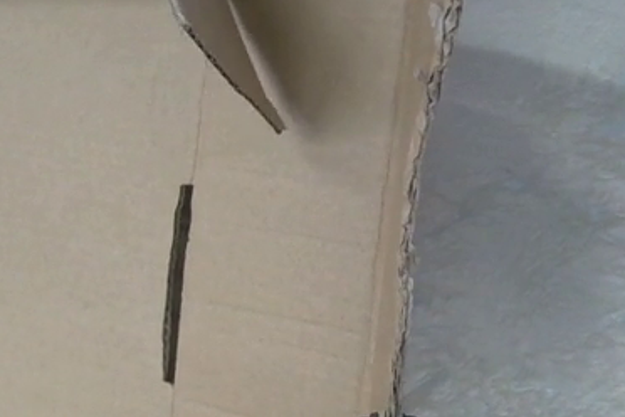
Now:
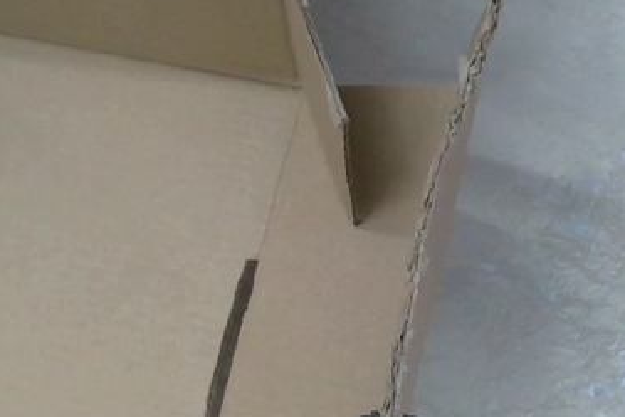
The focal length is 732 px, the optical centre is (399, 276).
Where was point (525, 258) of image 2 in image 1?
[558, 171]
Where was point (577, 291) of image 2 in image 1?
[624, 208]
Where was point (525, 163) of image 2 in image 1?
[555, 56]
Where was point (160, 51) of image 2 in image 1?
out of view
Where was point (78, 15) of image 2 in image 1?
out of view
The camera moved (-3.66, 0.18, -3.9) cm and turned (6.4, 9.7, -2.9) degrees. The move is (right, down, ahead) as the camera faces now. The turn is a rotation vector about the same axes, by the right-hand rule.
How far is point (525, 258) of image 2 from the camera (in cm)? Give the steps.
Match in image 1: (558, 171)
Lens distortion: small
With the camera's turn undone = (558, 171) rotated by (-6.4, -9.7, 2.9) degrees = (434, 260)
Parallax in x = 434 − 525 = -91 px
Pixels from centre = 434 − 399 = 35 px
Depth = (focal length × move right − pixels from centre × move ahead) / parallax = (732 × (-3.66) − 35 × (-3.9)) / (-91) = (-2679.12 − (-136.5)) / (-91) = -2542.62 / (-91) = 27.9 cm
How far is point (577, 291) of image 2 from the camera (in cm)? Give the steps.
Match in image 1: (624, 208)
Lens distortion: small
With the camera's turn undone = (624, 208) rotated by (-6.4, -9.7, 2.9) degrees = (494, 299)
Parallax in x = 494 − 577 = -83 px
Pixels from centre = 494 − 399 = 95 px
Depth = (focal length × move right − pixels from centre × move ahead) / parallax = (732 × (-3.66) − 95 × (-3.9)) / (-83) = (-2679.12 − (-370.5)) / (-83) = -2308.62 / (-83) = 27.8 cm
